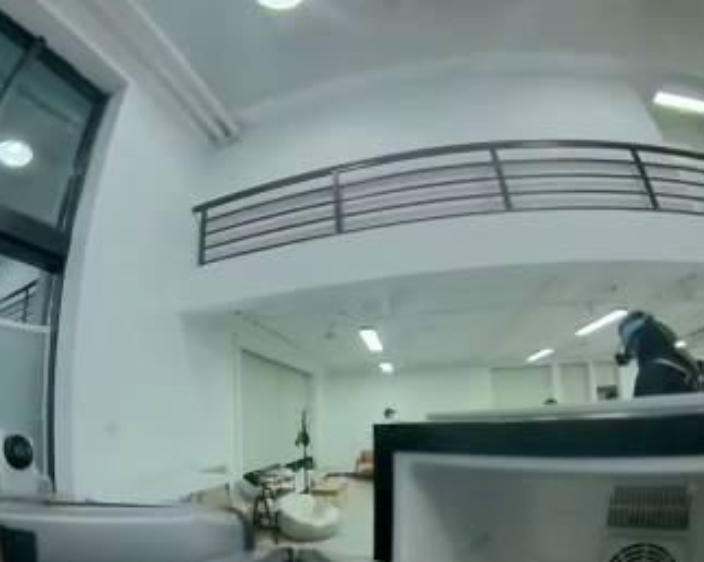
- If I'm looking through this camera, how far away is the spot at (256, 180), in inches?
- ~147.2 in
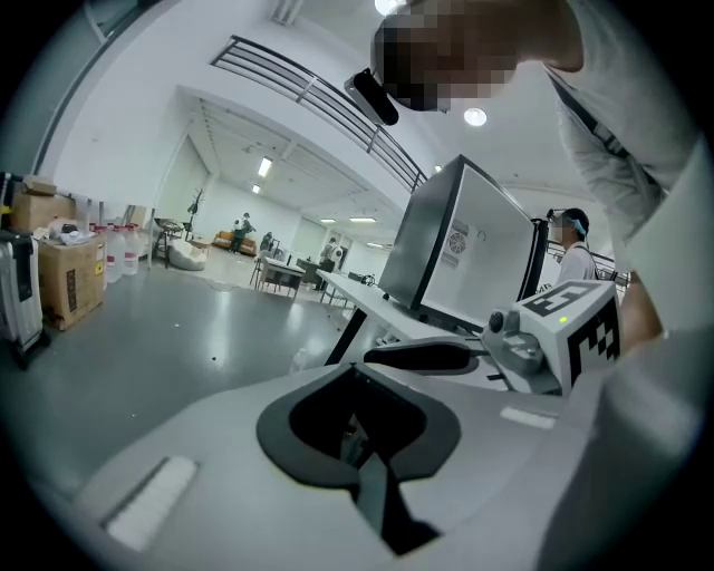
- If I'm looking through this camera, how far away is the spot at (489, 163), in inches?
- ~156.9 in
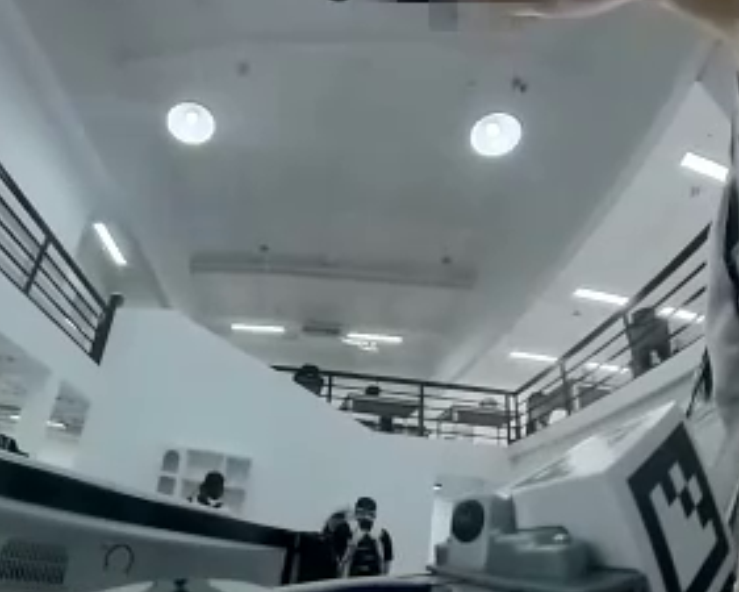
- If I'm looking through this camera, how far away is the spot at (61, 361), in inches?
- ~125.3 in
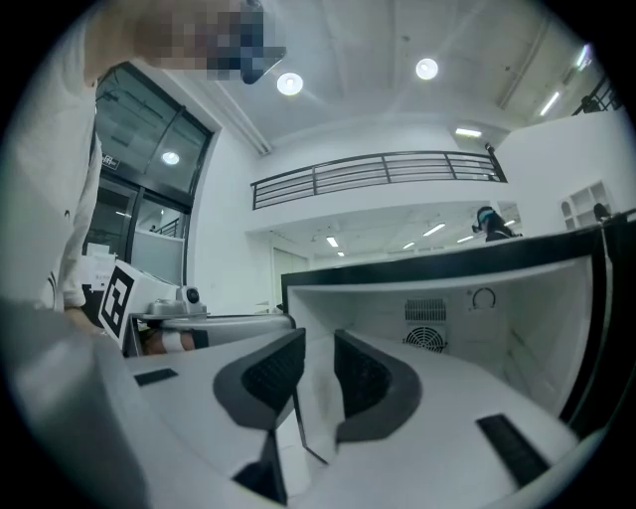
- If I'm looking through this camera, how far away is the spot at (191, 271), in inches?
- ~74.6 in
